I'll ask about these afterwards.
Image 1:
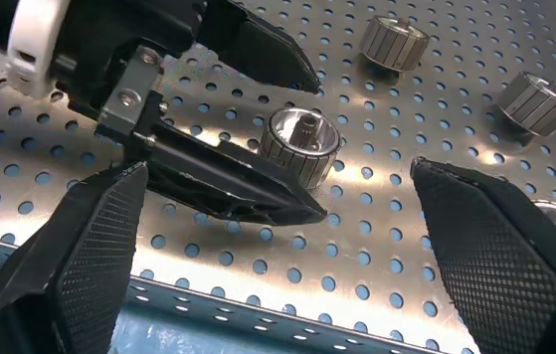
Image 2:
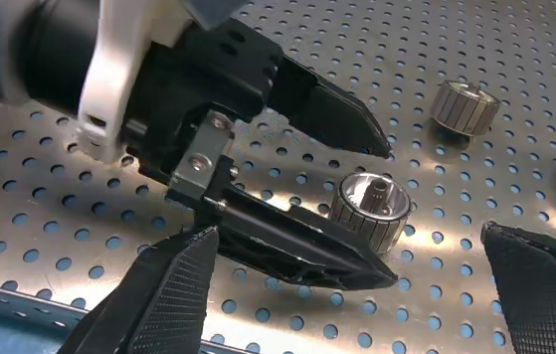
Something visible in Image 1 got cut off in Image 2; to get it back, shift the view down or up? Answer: Down
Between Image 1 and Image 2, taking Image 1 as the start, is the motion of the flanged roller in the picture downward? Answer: Yes
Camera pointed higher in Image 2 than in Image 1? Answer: Yes
